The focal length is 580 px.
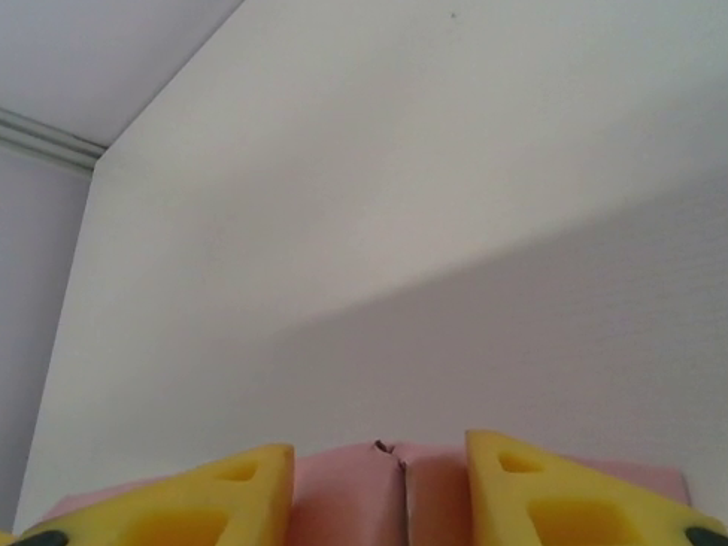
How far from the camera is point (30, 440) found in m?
0.673

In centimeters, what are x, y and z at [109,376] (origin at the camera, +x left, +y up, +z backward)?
(21.4, -8.7, -49.5)

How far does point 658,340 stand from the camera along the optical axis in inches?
6.19

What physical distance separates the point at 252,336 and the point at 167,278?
0.155 metres

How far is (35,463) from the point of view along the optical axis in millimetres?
606

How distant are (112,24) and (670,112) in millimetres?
580

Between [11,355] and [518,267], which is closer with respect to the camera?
[518,267]

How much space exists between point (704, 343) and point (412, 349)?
0.351 feet

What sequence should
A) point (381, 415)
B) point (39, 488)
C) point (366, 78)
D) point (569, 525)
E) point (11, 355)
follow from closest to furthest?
point (569, 525) → point (381, 415) → point (366, 78) → point (39, 488) → point (11, 355)

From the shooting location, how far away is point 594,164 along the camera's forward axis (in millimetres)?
186

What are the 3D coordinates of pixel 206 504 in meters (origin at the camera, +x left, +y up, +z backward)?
(0.019, -0.028, -0.072)

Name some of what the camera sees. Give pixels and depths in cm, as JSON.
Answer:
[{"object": "box", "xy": [339, 518], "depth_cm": 8.3}]

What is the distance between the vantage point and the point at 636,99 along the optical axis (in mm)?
179

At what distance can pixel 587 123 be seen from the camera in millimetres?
192

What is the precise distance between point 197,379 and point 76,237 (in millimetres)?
484

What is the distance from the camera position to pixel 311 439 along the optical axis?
0.868ft

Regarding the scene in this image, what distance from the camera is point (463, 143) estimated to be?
0.235m

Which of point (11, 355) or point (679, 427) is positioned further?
point (11, 355)
